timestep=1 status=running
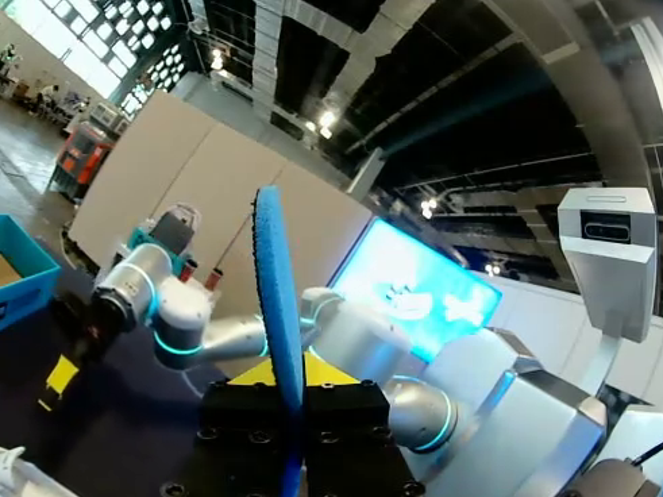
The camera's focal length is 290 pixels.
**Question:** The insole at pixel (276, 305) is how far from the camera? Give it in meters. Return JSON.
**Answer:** {"estimate_m": 0.08}

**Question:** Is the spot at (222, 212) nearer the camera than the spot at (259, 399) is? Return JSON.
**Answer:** {"estimate": false}

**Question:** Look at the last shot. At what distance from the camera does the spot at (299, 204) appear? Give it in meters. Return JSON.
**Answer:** {"estimate_m": 2.19}

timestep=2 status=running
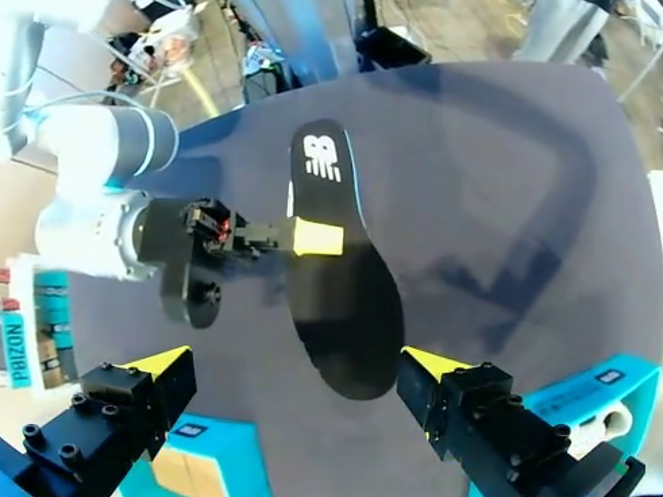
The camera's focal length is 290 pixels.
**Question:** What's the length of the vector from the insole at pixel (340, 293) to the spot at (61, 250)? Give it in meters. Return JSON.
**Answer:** {"estimate_m": 0.30}

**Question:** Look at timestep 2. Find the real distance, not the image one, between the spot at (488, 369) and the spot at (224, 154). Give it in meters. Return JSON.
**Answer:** {"estimate_m": 0.57}

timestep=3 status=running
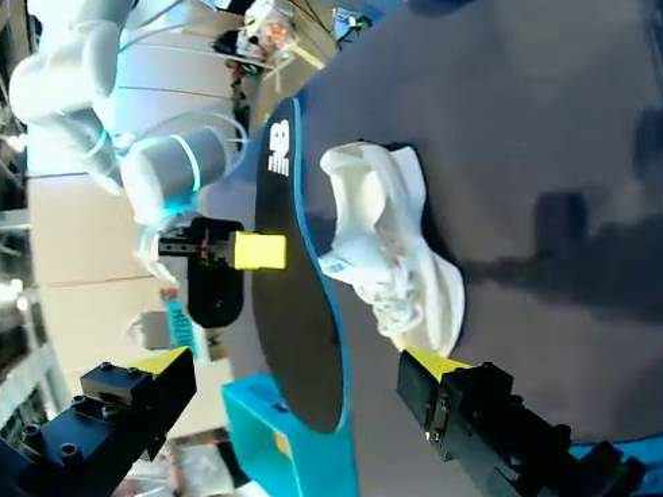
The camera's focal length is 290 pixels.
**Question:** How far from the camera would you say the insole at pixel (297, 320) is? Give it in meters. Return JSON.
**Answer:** {"estimate_m": 0.19}

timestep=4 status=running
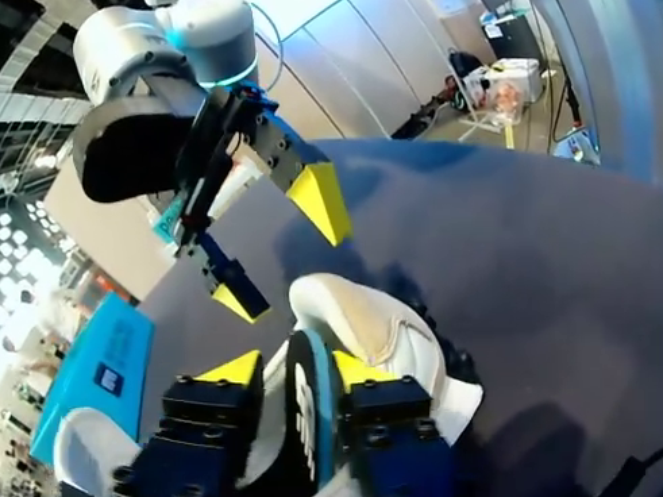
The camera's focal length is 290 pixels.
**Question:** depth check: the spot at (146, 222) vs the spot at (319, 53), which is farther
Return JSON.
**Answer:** {"estimate": "spot at (146, 222)"}

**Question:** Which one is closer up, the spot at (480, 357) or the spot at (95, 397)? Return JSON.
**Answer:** {"estimate": "spot at (480, 357)"}

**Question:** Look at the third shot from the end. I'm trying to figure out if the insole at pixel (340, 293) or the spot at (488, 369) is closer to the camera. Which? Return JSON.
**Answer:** {"estimate": "spot at (488, 369)"}

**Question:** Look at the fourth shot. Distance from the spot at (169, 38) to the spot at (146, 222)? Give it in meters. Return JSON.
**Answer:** {"estimate_m": 2.26}

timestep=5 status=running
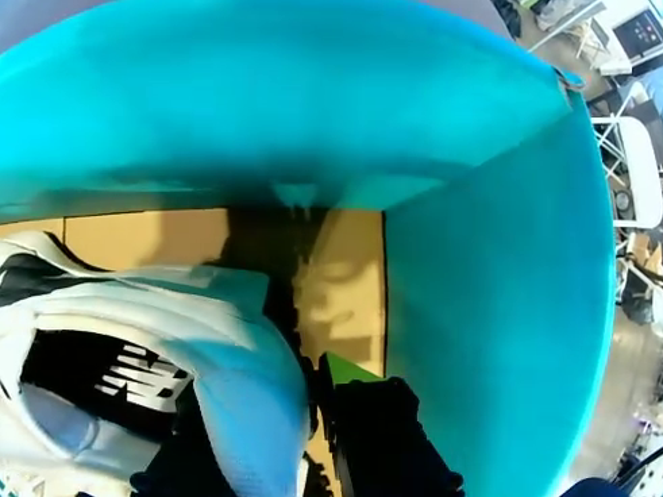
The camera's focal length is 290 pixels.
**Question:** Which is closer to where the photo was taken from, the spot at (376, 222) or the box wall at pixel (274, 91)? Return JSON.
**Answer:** {"estimate": "box wall at pixel (274, 91)"}

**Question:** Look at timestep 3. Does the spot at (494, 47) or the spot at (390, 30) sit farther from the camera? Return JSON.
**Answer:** {"estimate": "spot at (390, 30)"}

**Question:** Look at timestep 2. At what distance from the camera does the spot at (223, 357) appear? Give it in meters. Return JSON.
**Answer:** {"estimate_m": 0.48}

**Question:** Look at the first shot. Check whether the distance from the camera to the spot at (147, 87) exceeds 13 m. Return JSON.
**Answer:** {"estimate": false}

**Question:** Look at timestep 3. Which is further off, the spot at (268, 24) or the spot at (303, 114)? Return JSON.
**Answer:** {"estimate": "spot at (268, 24)"}

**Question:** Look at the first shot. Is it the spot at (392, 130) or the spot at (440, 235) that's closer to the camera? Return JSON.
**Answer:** {"estimate": "spot at (392, 130)"}

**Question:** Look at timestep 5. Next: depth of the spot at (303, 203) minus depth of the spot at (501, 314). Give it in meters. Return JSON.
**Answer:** {"estimate_m": 0.07}

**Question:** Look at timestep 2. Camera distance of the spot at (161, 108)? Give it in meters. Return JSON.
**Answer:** {"estimate_m": 1.59}

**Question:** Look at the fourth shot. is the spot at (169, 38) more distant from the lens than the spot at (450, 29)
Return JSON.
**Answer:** {"estimate": false}

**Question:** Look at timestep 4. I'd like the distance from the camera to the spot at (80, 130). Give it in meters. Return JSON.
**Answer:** {"estimate_m": 0.10}

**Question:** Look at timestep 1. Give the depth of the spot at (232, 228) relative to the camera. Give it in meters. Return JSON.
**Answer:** {"estimate_m": 2.14}

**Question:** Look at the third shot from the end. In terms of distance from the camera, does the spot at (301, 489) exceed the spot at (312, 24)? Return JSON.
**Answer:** {"estimate": false}

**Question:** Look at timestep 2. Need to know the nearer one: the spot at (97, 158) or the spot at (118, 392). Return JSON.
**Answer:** {"estimate": "spot at (118, 392)"}

